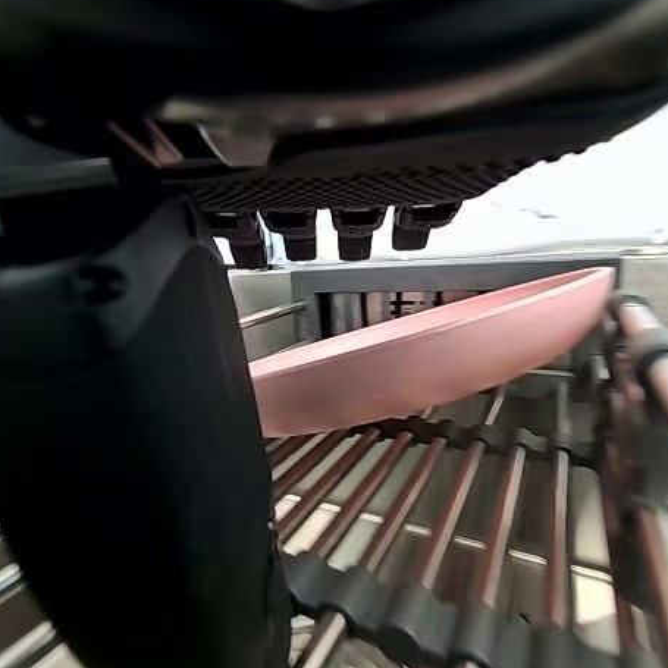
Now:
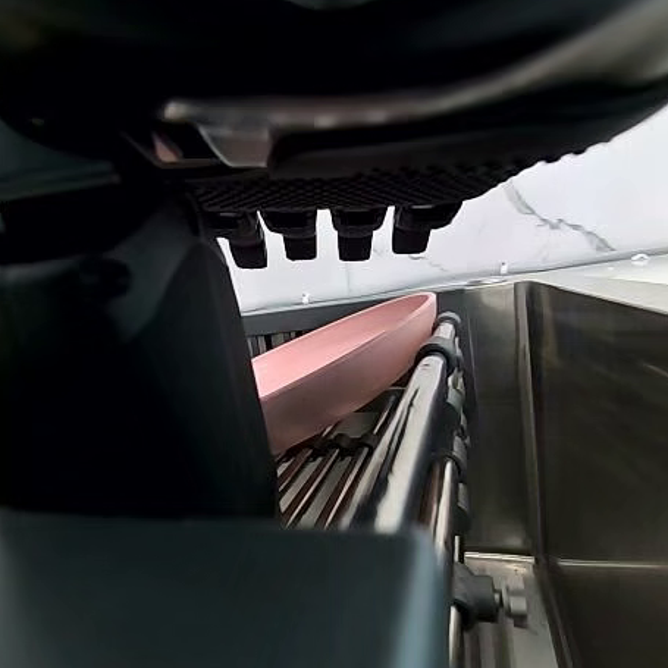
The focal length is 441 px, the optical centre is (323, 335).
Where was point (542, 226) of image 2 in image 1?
out of view
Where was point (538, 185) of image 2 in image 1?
out of view
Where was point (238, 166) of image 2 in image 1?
on the gripper
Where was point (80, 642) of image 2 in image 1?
out of view
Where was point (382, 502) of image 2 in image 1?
out of view
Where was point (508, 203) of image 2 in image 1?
out of view
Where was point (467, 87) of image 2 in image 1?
on the gripper
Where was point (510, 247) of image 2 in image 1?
out of view
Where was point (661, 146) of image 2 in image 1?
out of view
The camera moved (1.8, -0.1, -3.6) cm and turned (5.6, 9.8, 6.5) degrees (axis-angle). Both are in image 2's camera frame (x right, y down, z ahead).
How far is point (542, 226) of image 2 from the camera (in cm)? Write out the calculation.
In image 1: out of view, so can't triangulate
Depth ~ 43.2 cm
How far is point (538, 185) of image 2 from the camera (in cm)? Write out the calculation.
In image 1: out of view, so can't triangulate
Depth ~ 42.8 cm
